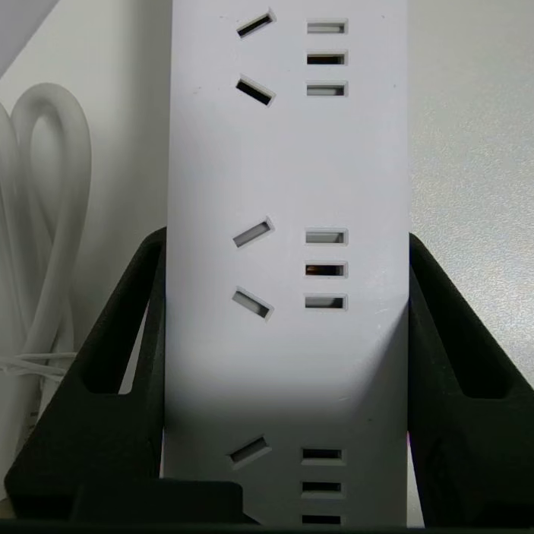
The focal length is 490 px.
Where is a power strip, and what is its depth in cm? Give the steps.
Pixel: (288, 284)
Edges: (167, 254), (407, 257)
Size in pixels = √((407 − 167)² + (257 − 254)²) = 240 px
Actual size ≈ 5.1 cm
Depth = focal length × actual size / size in pixels = 490 × 5.1 / 240 = 10.4 cm
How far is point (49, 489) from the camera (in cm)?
6.7
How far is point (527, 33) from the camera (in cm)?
15.2
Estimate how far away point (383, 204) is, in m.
0.105
